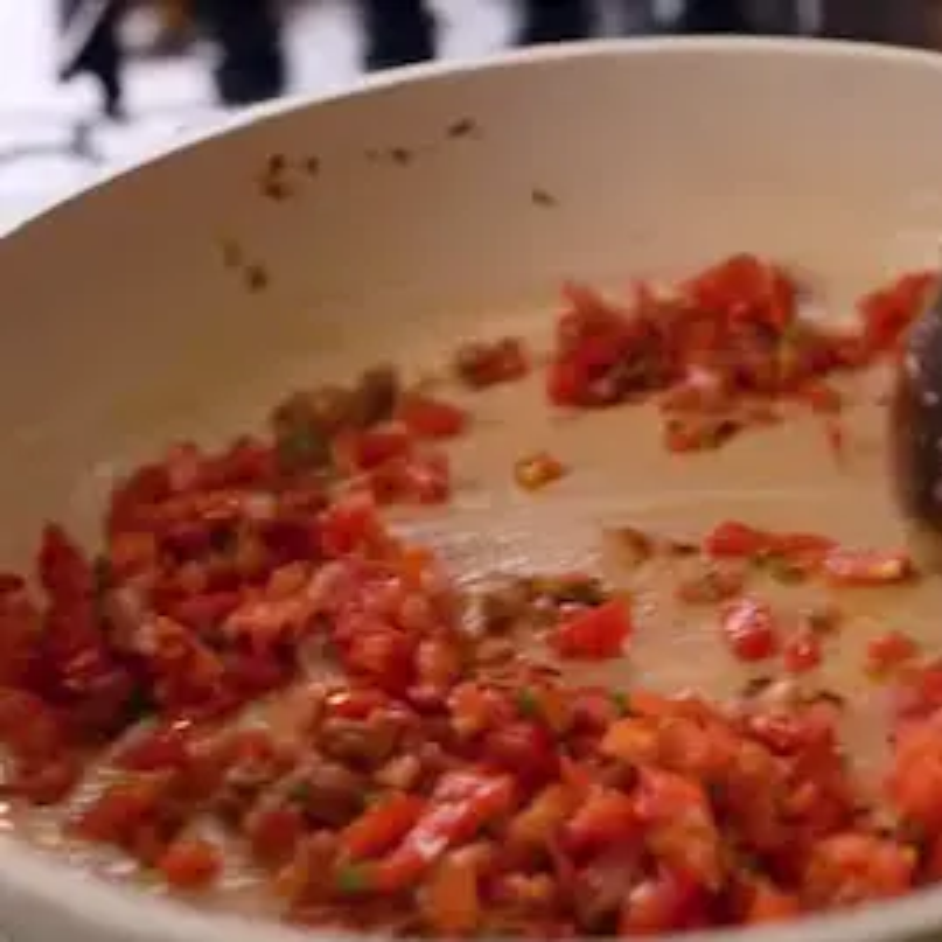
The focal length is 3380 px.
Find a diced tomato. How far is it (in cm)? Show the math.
Position in the image: (446, 824)
Opposite edges: (376, 884), (509, 779)
Span in the image = √((509 - 376)² + (884 - 779)²) = 169 px
True span ≈ 2.4 cm
Distance = focal length · true span / span in the image = 3380 · 2.4 / 169 = 48.0 cm
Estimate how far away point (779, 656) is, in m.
0.519
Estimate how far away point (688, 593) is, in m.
0.531
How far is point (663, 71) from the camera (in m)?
0.601
